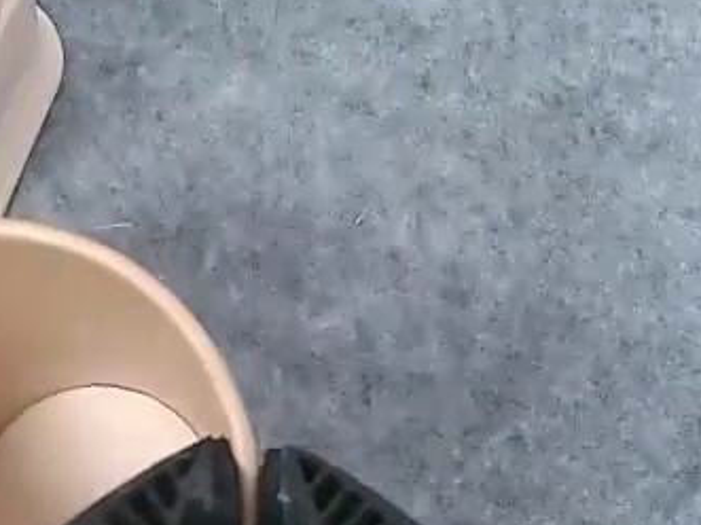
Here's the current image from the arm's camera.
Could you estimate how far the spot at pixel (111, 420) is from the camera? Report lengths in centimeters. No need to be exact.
Roughly 19 cm.
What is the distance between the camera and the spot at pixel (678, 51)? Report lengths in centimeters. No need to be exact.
Roughly 26 cm.
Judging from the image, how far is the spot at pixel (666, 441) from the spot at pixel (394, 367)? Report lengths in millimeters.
Roughly 69 mm.
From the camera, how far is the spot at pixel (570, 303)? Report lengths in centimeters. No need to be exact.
Roughly 24 cm.
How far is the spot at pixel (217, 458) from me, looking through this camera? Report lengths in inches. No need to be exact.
Roughly 5 in.
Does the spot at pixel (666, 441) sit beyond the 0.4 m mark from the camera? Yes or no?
No.
